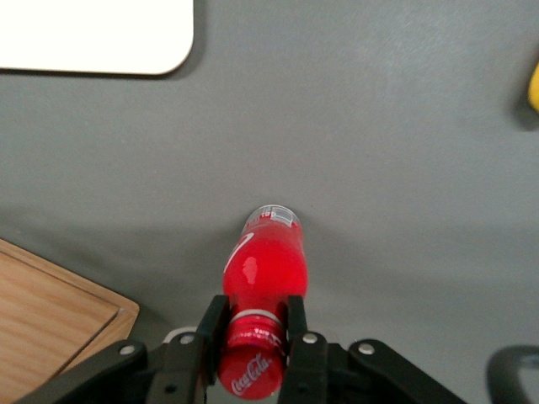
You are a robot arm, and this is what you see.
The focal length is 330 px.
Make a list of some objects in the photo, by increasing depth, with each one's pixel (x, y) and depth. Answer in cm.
wooden cutting board: [53, 318]; 25.8 cm
white rectangular board: [155, 37]; 27.6 cm
black curved handle: [504, 386]; 35.1 cm

